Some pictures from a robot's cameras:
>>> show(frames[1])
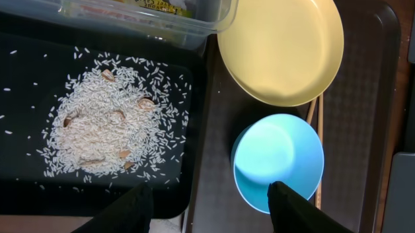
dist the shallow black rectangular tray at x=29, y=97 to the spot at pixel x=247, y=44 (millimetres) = 265
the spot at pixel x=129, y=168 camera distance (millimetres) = 259
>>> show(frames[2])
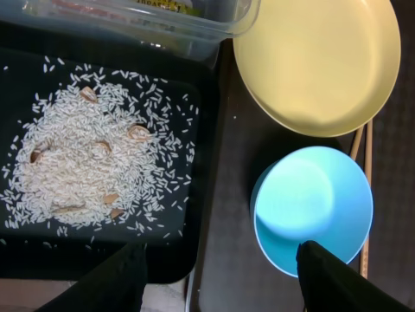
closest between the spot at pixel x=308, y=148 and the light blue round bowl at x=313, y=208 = spot at pixel x=308, y=148
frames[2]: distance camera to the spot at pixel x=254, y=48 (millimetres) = 275
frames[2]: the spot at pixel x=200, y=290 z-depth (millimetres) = 278
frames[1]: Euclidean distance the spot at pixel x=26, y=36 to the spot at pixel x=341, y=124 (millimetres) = 424
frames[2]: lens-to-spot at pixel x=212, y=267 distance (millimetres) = 280
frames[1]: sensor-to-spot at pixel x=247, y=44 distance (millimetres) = 286
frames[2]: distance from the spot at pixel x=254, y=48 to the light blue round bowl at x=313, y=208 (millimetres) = 177
